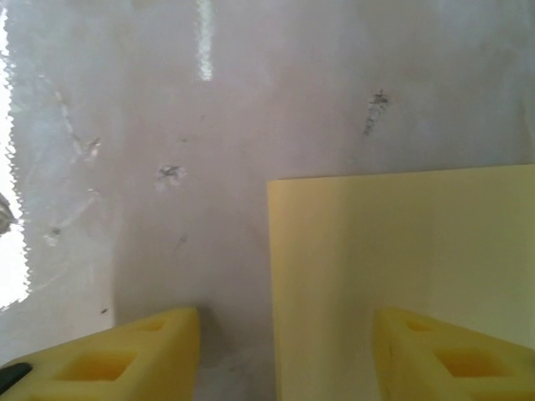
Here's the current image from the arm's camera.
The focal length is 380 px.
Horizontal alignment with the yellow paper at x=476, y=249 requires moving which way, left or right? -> Right.
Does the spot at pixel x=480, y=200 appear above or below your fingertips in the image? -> Above.
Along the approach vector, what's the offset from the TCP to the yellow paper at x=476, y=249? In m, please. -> Approximately 0.021 m.
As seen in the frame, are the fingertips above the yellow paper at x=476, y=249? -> No.
